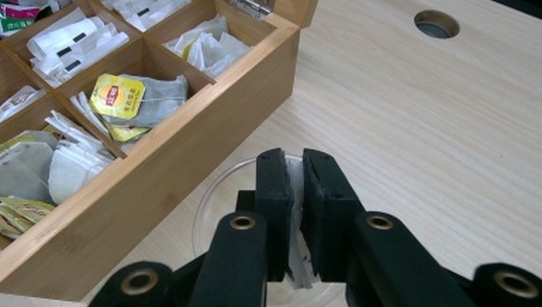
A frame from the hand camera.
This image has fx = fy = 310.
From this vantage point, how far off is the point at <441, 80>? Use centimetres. It's 30 cm away.
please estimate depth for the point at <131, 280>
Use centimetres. Around 6 cm.
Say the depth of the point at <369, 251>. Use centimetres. Looks like 6 cm.
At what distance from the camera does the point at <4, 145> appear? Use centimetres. The camera is 17 cm from the point at <4, 145>.
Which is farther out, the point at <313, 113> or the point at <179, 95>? The point at <313, 113>, by depth.
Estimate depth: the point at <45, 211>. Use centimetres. The camera is 17 cm from the point at <45, 211>.
